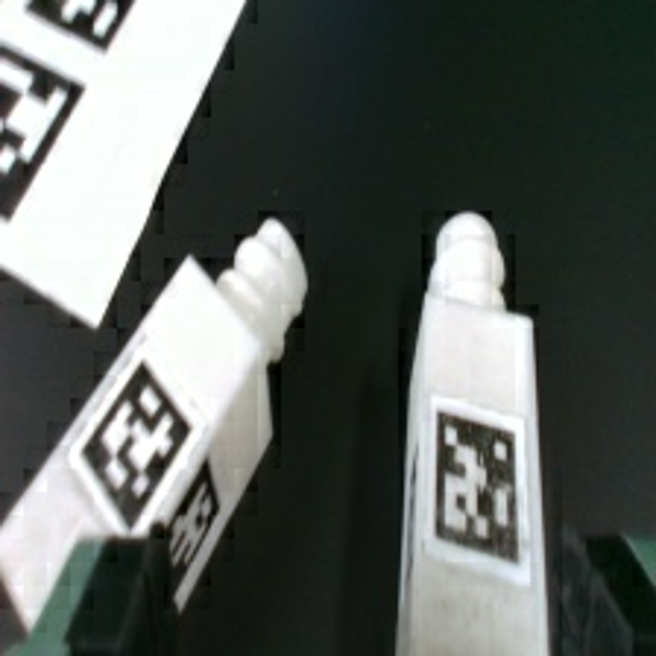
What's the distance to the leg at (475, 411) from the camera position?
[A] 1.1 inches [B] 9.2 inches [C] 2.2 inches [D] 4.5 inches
[D]
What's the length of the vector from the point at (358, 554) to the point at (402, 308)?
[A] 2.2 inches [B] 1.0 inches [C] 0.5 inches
[A]
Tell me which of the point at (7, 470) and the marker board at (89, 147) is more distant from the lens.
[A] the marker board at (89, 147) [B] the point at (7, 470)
[A]
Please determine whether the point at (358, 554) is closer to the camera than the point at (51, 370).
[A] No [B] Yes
[B]
